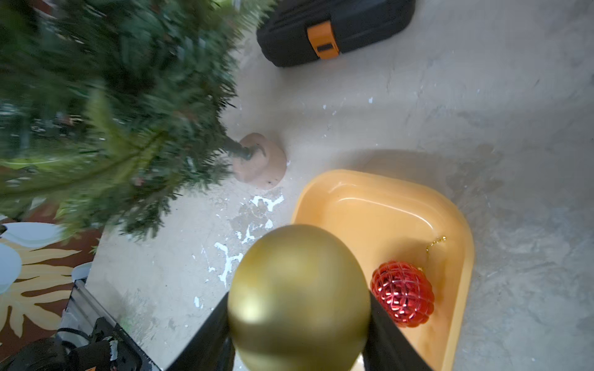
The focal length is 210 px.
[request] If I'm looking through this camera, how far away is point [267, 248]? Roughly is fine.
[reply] 0.08 metres
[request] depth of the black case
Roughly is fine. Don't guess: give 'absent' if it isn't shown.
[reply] 0.30 metres
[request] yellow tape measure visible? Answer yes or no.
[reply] no
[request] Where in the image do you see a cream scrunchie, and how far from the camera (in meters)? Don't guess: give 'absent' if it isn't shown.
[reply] absent
